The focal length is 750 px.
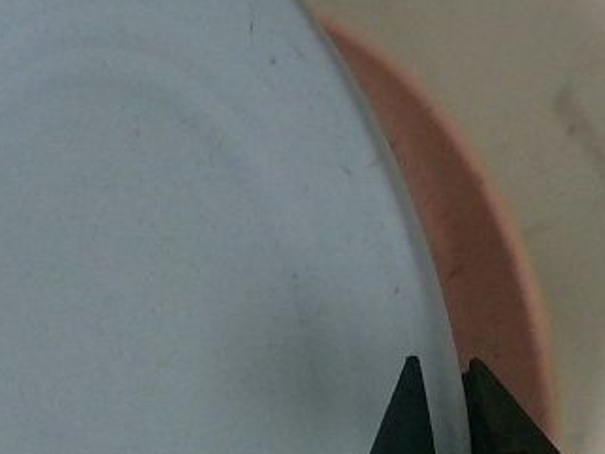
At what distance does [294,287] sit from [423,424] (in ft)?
0.15

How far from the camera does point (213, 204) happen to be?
136mm

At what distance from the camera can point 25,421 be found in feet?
0.53

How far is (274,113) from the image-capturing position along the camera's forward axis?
123mm

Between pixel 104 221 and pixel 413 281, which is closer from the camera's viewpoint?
pixel 413 281

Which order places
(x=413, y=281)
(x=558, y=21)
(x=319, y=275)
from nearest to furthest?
1. (x=413, y=281)
2. (x=319, y=275)
3. (x=558, y=21)

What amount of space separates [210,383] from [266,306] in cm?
1.8

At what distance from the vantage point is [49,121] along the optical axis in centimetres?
16.4

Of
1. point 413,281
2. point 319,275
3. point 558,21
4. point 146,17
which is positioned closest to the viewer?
point 413,281

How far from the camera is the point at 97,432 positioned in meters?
0.15

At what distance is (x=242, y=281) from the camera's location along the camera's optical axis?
0.13m

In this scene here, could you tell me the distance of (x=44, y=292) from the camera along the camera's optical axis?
0.528 feet

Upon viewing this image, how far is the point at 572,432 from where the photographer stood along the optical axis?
174 millimetres

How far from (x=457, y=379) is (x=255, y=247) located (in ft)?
0.18

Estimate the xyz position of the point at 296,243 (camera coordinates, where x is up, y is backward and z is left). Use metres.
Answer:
(-0.003, -0.125, 0.001)

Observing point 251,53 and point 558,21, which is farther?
point 558,21

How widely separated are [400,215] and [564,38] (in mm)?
128

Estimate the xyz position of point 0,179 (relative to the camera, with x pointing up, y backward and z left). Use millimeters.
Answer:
(11, -173, 68)

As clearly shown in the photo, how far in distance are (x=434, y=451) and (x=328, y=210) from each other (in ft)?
0.16

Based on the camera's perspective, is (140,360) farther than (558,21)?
No

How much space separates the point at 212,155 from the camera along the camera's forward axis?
0.14 metres

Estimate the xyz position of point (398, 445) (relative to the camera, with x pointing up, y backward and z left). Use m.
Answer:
(-0.023, -0.081, -0.010)

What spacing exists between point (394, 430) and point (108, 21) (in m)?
0.10
